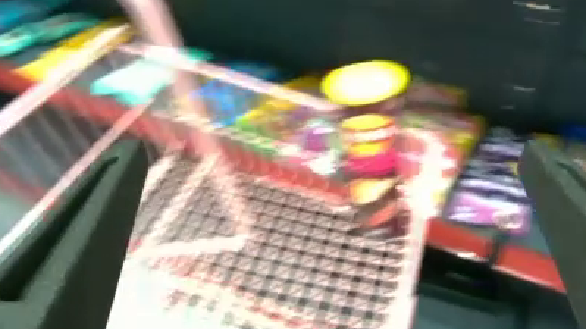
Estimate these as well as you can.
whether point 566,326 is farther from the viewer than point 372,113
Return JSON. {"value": true}
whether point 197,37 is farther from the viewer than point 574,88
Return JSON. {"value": true}
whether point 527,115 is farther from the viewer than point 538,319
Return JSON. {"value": false}
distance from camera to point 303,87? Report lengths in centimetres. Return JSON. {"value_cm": 98.2}
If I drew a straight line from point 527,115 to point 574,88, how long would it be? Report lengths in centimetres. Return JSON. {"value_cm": 9.1}
